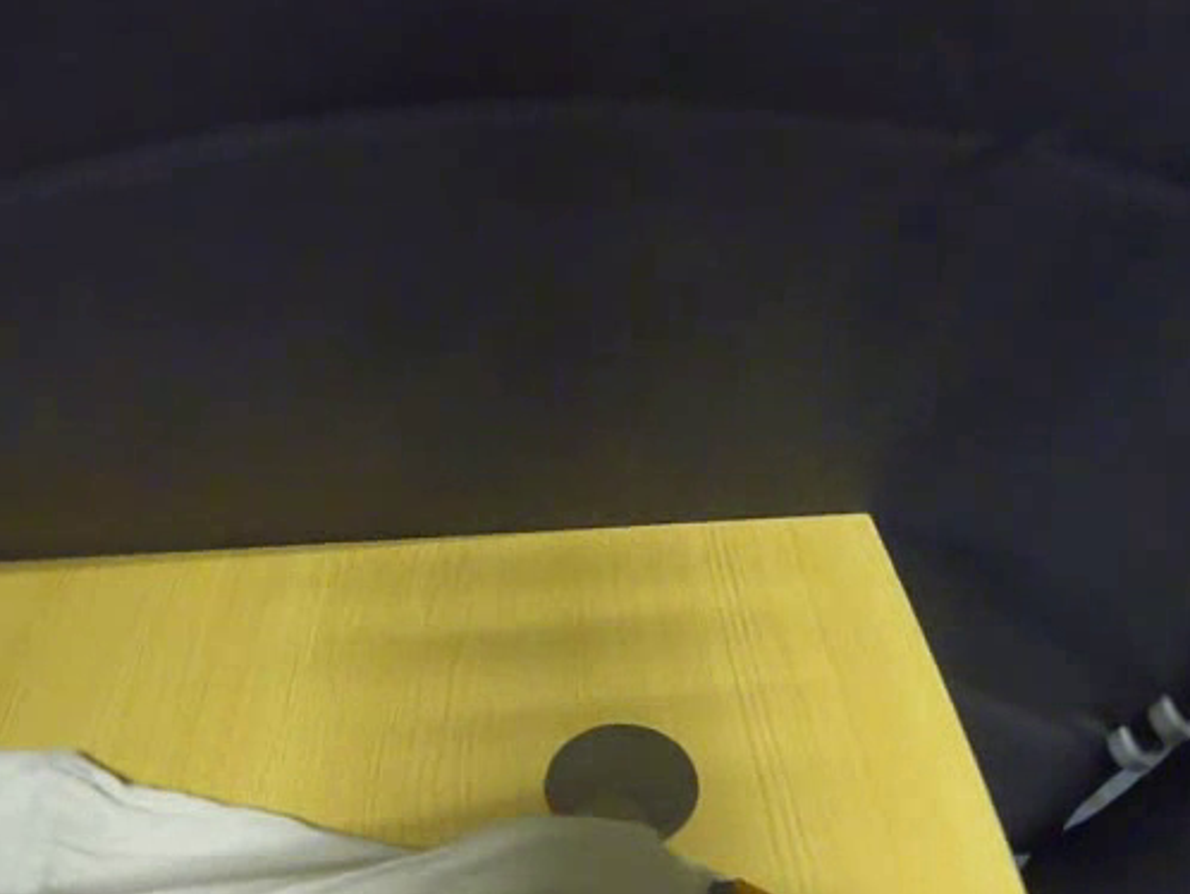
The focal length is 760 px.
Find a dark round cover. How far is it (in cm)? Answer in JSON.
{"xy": [620, 778], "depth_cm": 27.6}
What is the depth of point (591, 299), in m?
0.213
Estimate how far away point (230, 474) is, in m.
0.266
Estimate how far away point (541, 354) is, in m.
0.233
